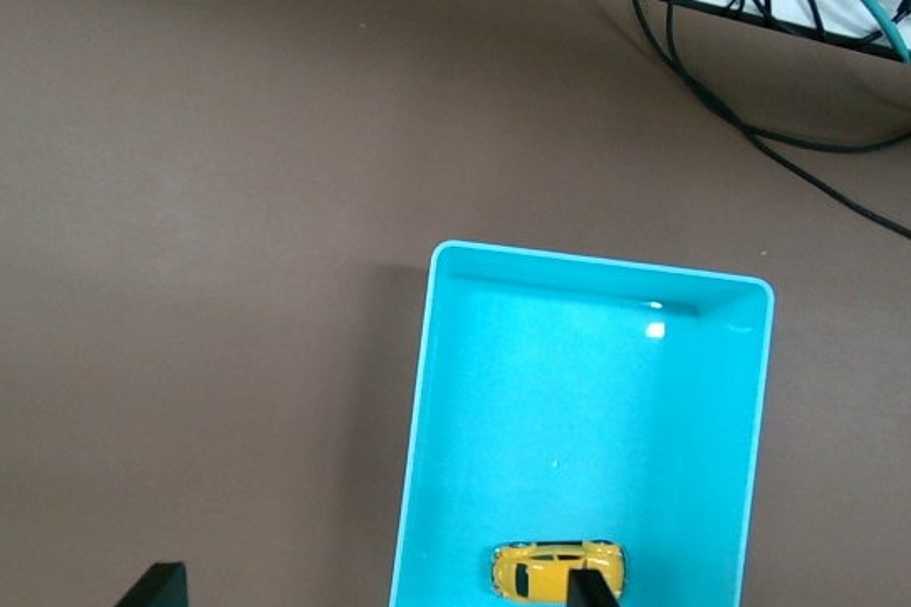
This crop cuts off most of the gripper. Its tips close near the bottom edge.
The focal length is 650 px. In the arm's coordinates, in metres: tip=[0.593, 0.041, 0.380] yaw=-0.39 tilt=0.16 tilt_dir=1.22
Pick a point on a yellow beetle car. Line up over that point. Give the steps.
Yellow beetle car: pixel (530, 570)
Going straight down, the gripper lands at: (408, 452)
Offset right in the image ≈ 0.093 m
Offset up in the image ≈ -0.101 m
Image right, in the arm's axes = (cos(yaw), sin(yaw)) = (cos(-0.39), sin(-0.39)) = (0.925, -0.380)
Image up, in the arm's axes = (-sin(yaw), cos(yaw)) = (0.380, 0.925)
Move = offset right × image right + offset up × image up = 0.093 × (0.925, -0.380) + (-0.101) × (0.380, 0.925) = (0.048, -0.129) m
New position = tip + move = (0.593, 0.041) + (0.048, -0.129) = (0.641, -0.088) m
Distance to move = √(0.048² + (-0.129)²) = 0.138 m
Lined up already (within 0.02 m)? 0.138 ≥ 0.02, so no
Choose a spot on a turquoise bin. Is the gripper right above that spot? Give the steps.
Turquoise bin: pixel (591, 393)
Going straight down, the gripper lands at: (408, 452)
Offset right in the image ≈ 0.153 m
Offset up in the image ≈ 0.036 m
Image right, in the arm's axes = (cos(yaw), sin(yaw)) = (cos(-0.39), sin(-0.39)) = (0.925, -0.380)
Image up, in the arm's axes = (-sin(yaw), cos(yaw)) = (0.380, 0.925)
Move = offset right × image right + offset up × image up = 0.153 × (0.925, -0.380) + 0.036 × (0.380, 0.925) = (0.155, -0.025) m
New position = tip + move = (0.593, 0.041) + (0.155, -0.025) = (0.748, 0.016) m
Distance to move = √(0.155² + (-0.025)²) = 0.157 m
Lined up (within 0.02 m)? 0.157 ≥ 0.02, so no
